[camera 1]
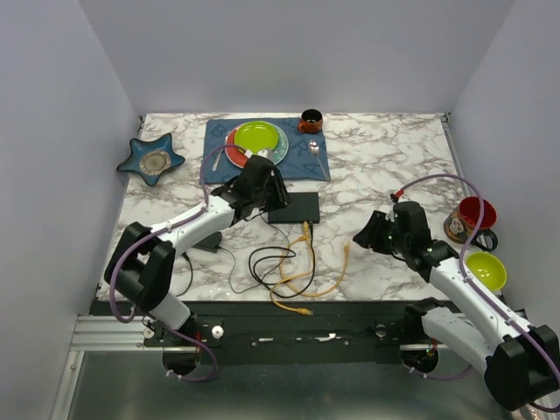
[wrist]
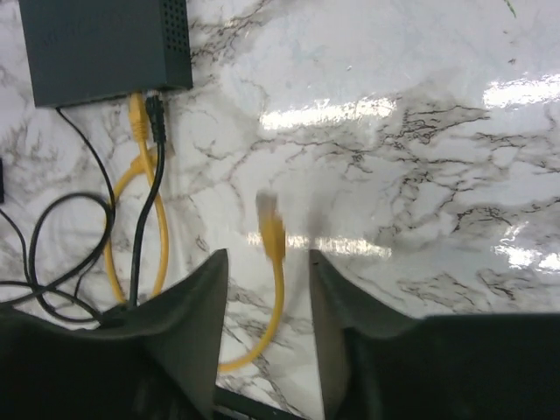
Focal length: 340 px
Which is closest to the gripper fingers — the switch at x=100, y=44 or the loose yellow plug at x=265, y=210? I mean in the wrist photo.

The loose yellow plug.

